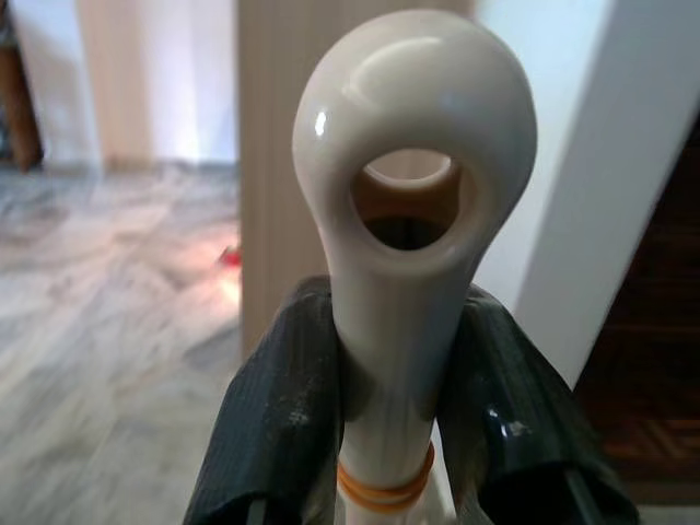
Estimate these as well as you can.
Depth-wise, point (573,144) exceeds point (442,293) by 16.8 inches.
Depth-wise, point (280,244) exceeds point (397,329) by 35.6 inches.
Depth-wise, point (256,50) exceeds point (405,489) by 28.9 inches.
